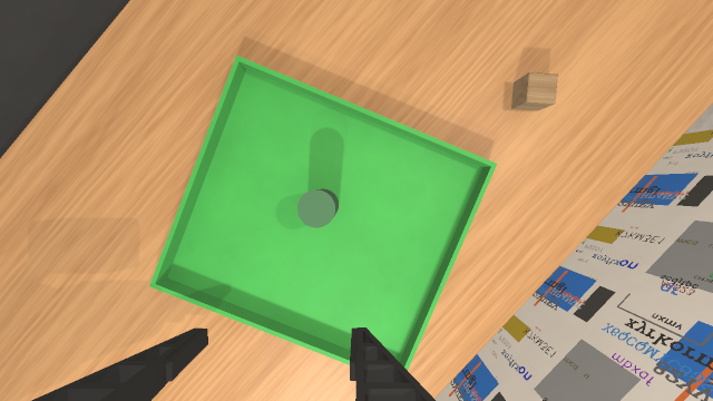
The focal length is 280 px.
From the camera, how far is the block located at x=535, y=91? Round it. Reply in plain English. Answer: I'd estimate 28cm.
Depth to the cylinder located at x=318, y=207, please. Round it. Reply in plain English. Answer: Maybe 26cm.
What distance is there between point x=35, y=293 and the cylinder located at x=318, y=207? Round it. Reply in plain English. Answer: It comes to 35cm.
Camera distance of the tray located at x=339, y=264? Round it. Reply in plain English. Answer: 31cm or so.
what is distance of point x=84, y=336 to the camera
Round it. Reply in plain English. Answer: Estimated at 32cm.
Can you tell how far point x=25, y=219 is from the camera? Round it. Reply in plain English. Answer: 31cm.
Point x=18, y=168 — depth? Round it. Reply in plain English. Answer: 31cm, roughly.
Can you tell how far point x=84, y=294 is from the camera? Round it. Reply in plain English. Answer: 32cm from the camera.
